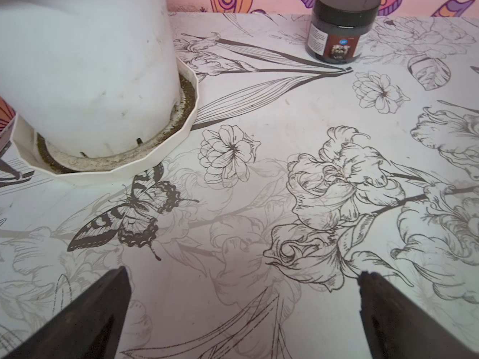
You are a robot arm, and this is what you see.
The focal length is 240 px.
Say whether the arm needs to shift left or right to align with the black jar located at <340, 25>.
right
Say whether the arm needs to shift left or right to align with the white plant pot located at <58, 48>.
left
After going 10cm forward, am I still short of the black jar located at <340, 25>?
yes
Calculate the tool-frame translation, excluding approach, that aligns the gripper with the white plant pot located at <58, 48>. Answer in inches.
left: 4.1in and up: 2.9in
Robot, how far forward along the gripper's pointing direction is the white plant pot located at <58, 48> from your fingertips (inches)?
3.2in
